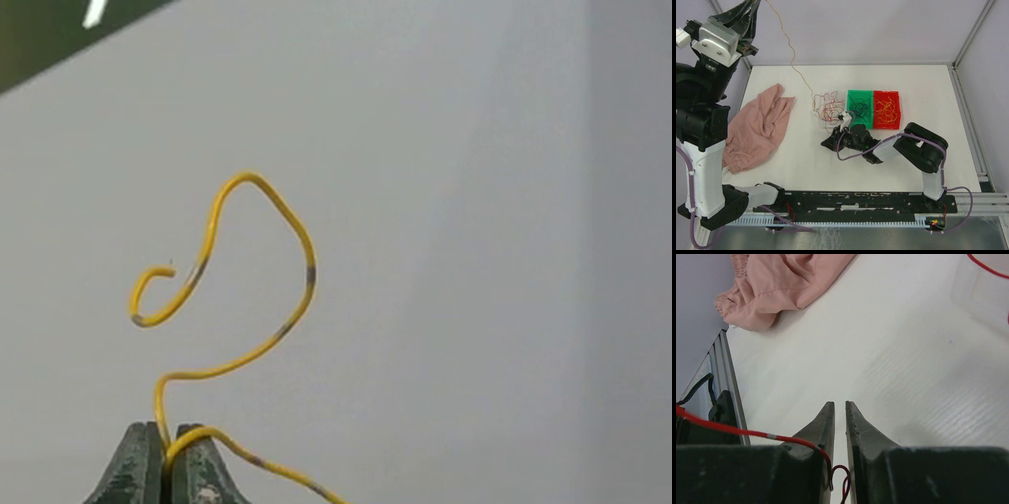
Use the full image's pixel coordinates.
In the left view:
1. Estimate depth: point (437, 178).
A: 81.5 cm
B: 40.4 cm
A
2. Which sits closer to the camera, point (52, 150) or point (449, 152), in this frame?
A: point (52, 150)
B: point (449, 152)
A
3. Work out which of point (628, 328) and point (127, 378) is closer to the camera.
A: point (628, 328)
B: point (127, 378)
B
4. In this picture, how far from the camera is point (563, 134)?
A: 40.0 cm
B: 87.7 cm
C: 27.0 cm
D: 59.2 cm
B
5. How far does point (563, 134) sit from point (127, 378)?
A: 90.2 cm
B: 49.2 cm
B
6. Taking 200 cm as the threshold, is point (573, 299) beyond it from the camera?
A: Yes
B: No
B
